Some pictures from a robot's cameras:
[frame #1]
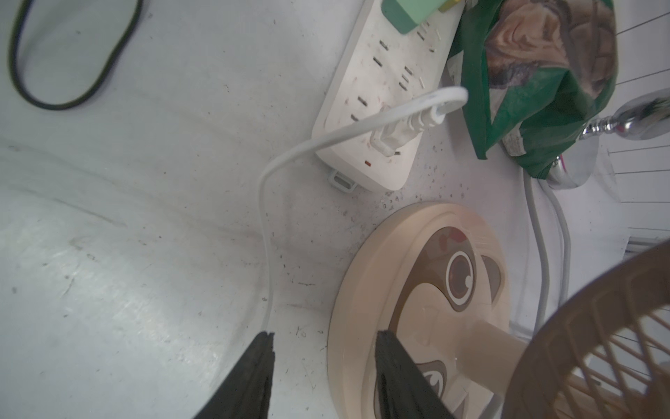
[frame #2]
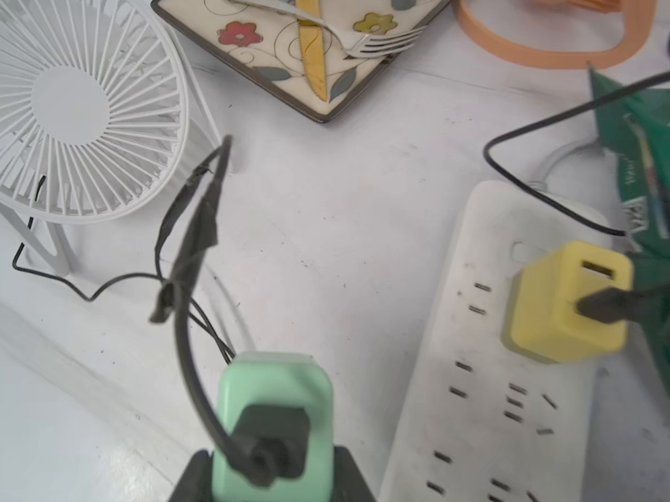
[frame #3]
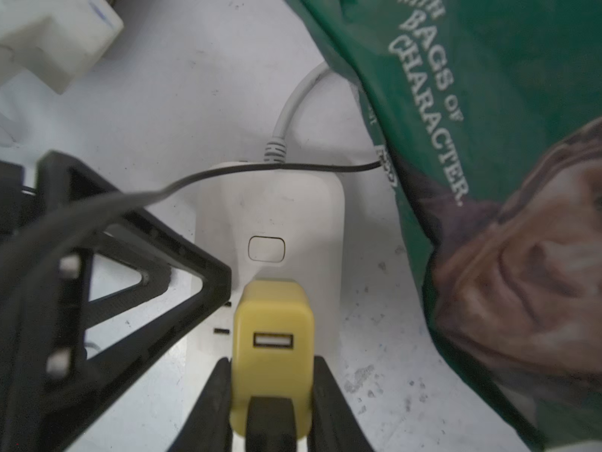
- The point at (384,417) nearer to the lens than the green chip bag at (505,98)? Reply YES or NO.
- NO
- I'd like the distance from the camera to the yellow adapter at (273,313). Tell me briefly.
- Somewhere near 79 mm.
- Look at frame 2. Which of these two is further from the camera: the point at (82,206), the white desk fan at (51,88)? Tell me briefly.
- My answer is the point at (82,206).
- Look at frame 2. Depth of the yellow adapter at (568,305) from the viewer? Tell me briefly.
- Its depth is about 168 mm.
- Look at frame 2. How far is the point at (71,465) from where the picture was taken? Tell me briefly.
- Roughly 190 mm from the viewpoint.
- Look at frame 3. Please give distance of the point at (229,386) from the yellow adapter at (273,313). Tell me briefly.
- roughly 25 mm
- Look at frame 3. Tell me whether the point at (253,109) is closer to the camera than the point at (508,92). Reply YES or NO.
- NO
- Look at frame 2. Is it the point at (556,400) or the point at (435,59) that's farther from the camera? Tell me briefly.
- Probably the point at (435,59).
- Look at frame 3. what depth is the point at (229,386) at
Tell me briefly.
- Approximately 77 mm.
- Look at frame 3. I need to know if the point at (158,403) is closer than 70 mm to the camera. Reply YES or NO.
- NO
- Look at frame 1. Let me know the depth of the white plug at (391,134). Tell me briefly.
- The camera is 148 mm from the white plug at (391,134).
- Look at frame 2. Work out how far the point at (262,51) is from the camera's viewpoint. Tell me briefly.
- The point at (262,51) sits about 302 mm away.
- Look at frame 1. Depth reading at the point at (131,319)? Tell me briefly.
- Approximately 123 mm.
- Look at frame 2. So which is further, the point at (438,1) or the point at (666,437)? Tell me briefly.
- The point at (438,1) is deeper.
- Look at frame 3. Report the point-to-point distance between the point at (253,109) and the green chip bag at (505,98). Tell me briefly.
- The distance is about 116 mm.
